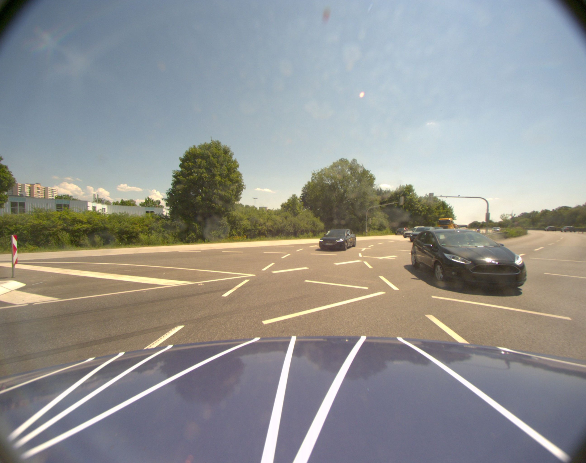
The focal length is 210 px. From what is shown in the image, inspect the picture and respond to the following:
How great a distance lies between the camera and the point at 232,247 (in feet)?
57.8

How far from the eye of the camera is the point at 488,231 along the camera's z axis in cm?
2683

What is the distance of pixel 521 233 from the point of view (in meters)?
34.1

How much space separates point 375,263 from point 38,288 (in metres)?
12.1

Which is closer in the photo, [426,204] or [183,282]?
[183,282]

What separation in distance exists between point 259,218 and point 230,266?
20036 millimetres

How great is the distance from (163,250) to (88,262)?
5.53 m

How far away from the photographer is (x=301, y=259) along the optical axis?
11152 mm

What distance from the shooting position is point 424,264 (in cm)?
665

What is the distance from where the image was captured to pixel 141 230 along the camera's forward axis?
2194 centimetres

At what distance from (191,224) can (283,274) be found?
20.4 meters

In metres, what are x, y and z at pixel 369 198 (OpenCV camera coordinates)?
(14.18, -6.76, 38.95)

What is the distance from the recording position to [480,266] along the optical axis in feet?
17.9

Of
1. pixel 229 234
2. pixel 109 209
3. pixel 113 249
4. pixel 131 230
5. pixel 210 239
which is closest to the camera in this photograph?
pixel 113 249

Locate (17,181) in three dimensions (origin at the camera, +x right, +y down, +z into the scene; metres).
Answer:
(-26.69, -5.04, 19.86)

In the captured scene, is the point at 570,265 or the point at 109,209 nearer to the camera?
the point at 570,265

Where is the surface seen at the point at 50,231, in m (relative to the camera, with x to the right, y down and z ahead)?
(-23.18, -0.20, 19.62)

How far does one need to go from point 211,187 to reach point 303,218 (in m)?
15.7

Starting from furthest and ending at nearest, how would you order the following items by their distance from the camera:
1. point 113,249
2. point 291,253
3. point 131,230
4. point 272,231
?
1. point 272,231
2. point 131,230
3. point 113,249
4. point 291,253

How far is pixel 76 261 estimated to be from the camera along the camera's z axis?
1080cm

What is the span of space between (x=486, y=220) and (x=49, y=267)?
129 ft

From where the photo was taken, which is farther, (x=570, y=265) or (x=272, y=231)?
(x=272, y=231)

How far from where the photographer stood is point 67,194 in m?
68.3
